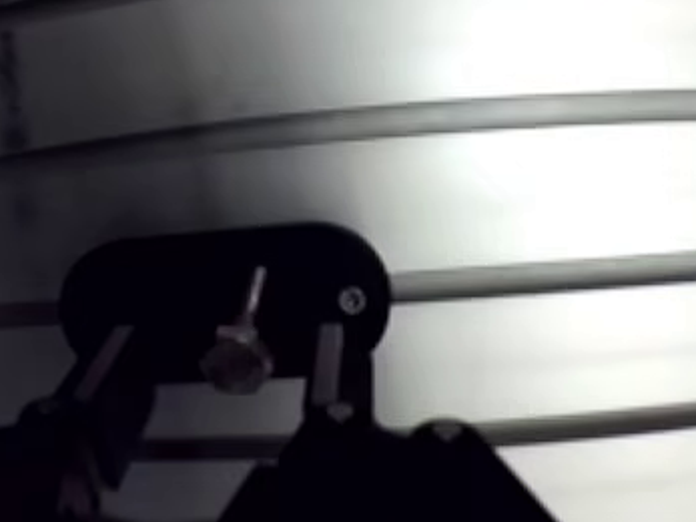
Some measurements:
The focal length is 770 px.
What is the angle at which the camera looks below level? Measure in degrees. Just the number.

77

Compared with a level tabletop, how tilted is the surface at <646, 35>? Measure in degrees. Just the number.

0

